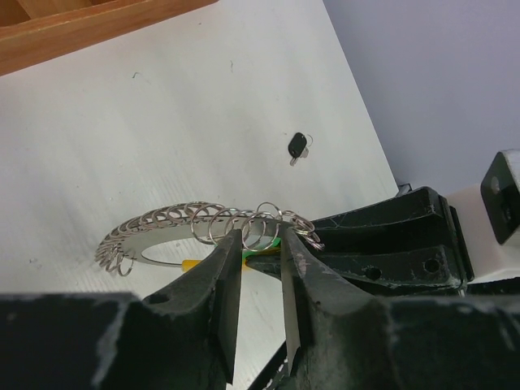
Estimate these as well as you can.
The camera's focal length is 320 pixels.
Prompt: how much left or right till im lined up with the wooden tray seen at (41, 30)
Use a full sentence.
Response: Measured sideways from the fingers, the position of the wooden tray is 13.5 cm to the left.

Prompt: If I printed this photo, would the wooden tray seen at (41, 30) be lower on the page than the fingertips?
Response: No.

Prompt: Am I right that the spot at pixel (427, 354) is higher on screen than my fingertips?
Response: No.

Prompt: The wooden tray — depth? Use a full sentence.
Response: Along the camera's viewing axis, the wooden tray is 19.3 cm out.

